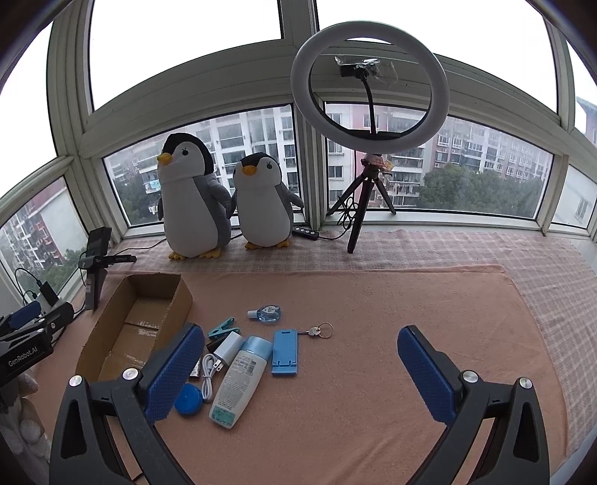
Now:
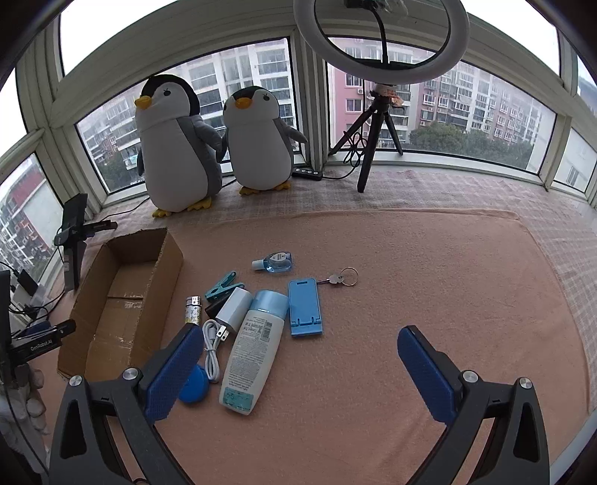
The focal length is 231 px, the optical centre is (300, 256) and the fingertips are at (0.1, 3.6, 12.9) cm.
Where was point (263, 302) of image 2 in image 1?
[251, 345]
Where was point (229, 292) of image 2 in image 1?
[227, 334]
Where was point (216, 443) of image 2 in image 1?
[201, 447]
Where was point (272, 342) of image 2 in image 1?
[254, 376]
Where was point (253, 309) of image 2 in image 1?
[243, 349]
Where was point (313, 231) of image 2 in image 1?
[302, 288]
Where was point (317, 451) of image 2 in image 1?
[279, 465]
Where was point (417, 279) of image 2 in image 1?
[386, 335]
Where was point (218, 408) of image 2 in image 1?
[208, 421]
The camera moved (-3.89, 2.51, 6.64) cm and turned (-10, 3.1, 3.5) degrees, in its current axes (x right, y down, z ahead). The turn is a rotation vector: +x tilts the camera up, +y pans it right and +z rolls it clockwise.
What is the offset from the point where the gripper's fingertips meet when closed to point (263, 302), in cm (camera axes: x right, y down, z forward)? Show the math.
In image 1: (251, 345)
Lens distortion: too large to triangulate
Estimated depth ≈ 25.1 cm
Right of the camera ≈ -4.2 cm
Down from the camera ≈ 5.2 cm
From the fingertips = (right, down, depth) - fingertips = (-4.2, 5.2, 25.1) - (0.1, 3.6, 12.9) = (-4.3, 1.6, 12.2) cm
Between the fingers? no
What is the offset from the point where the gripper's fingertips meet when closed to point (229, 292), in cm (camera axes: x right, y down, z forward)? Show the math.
In image 1: (227, 334)
Lens distortion: small
Corrected for the turn = (227, 334) rotated by (10, -3.1, -3.5) degrees = (220, 297)
Disparity in x = 220 - 229 = -9 px, too small to triangulate
Estimated depth ≈ 28.2 cm
Right of the camera ≈ -9.1 cm
Down from the camera ≈ 4.6 cm
From the fingertips = (right, down, depth) - fingertips = (-9.1, 4.6, 28.2) - (0.1, 3.6, 12.9) = (-9.2, 1.0, 15.3) cm
Between the fingers? no
